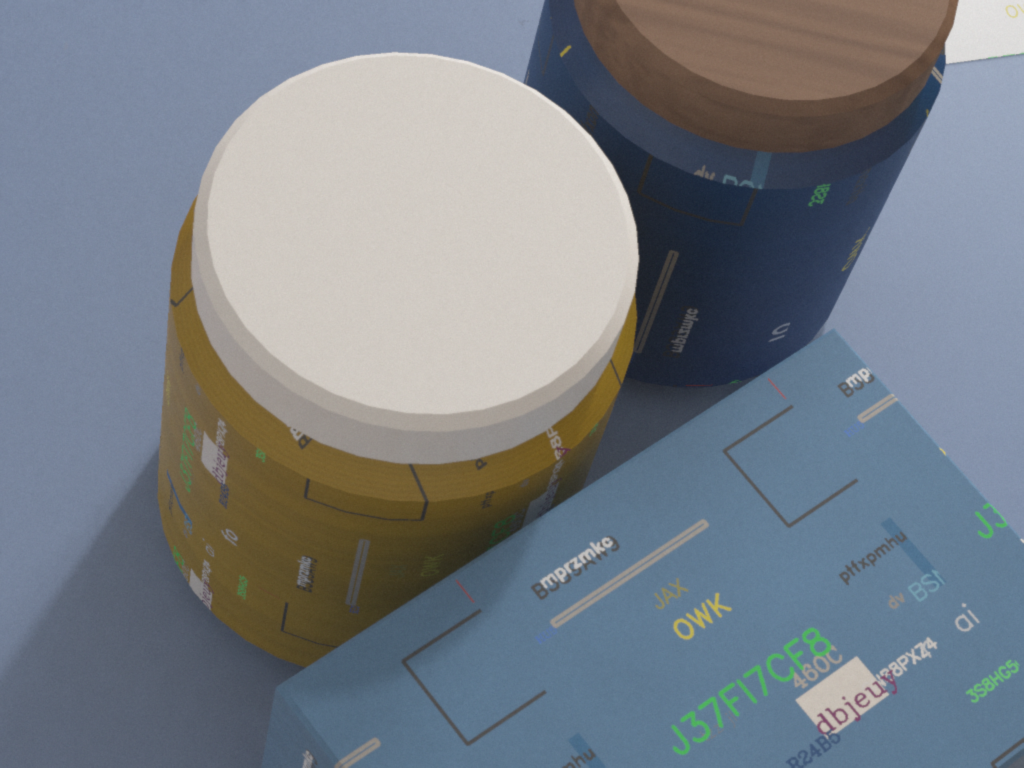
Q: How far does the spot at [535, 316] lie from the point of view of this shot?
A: ~416mm
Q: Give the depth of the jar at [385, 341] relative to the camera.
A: ~409mm
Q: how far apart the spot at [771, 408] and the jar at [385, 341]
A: ~72mm
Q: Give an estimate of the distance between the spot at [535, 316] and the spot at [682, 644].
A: ~57mm
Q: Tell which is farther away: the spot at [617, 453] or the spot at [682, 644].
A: the spot at [617, 453]
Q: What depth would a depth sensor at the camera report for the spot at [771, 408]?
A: ~441mm
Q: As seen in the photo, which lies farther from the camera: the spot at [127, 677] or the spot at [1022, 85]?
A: the spot at [1022, 85]
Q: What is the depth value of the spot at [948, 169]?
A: ~565mm
